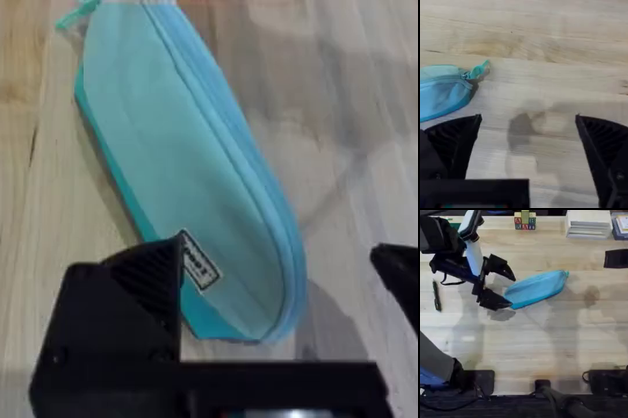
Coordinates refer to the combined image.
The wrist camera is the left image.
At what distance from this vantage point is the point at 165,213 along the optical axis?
0.766 feet

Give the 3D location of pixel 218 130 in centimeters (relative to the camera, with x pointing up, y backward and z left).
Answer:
(3.7, -20.1, -0.5)

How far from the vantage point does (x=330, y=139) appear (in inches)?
13.30

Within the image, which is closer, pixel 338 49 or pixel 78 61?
pixel 78 61

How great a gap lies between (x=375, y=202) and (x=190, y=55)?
0.184 meters

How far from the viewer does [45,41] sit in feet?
1.035

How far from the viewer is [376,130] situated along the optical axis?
353mm

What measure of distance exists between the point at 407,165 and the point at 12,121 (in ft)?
0.976

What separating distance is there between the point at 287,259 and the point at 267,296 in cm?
2.5

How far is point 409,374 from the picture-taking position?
26.8cm

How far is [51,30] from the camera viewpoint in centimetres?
32.1

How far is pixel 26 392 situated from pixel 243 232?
0.460ft

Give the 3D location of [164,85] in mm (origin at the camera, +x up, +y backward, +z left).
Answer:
(64, -220, 23)

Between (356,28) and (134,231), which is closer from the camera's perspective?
(134,231)

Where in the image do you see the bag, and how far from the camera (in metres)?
(180, 174), 0.220 metres

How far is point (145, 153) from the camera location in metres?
0.236

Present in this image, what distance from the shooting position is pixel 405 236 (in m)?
0.314

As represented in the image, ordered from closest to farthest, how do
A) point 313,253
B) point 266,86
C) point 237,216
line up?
point 237,216 → point 313,253 → point 266,86
